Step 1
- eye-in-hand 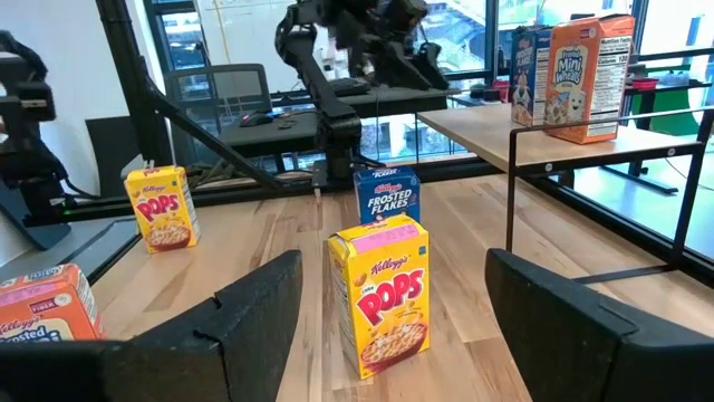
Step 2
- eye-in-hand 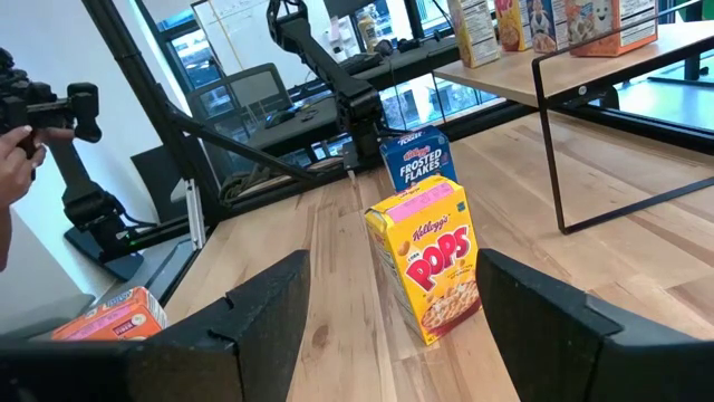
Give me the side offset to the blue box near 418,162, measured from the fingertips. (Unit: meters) right 0.052
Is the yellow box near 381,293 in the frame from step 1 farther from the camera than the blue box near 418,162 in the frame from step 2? no
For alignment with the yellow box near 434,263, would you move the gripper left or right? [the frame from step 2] right
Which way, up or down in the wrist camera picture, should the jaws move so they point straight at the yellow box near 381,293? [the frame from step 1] down
